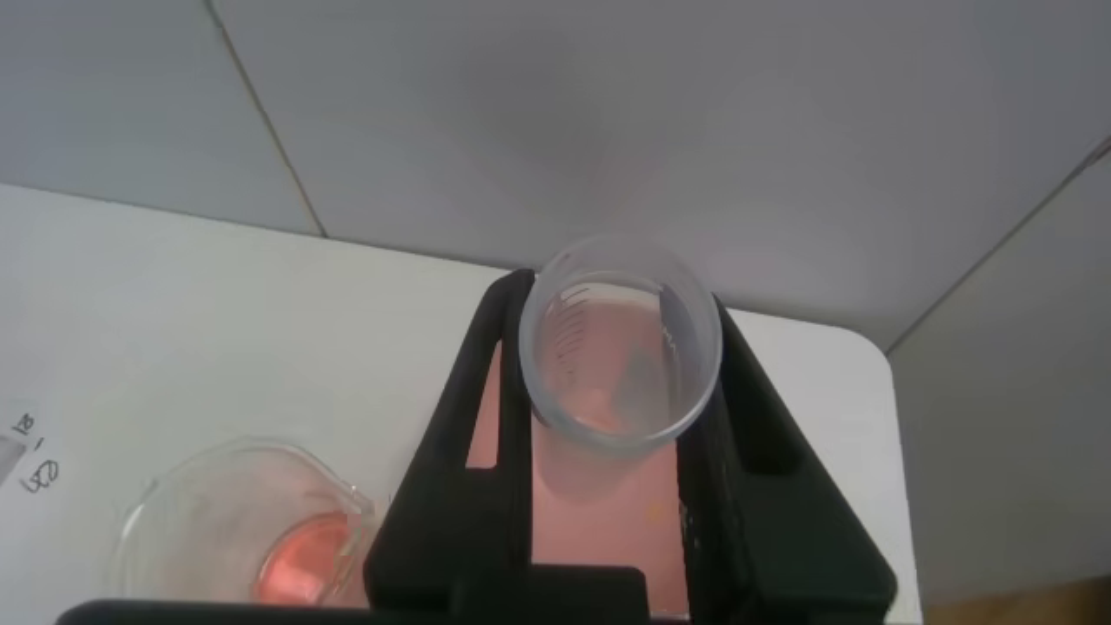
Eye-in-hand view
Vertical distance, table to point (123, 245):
0 mm
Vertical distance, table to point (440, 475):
234 mm
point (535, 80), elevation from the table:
150 mm
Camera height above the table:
310 mm
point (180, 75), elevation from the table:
125 mm
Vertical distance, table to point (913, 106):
160 mm
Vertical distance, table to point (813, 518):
238 mm
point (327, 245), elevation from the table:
0 mm
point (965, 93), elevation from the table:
168 mm
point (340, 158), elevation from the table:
81 mm
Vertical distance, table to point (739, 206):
89 mm
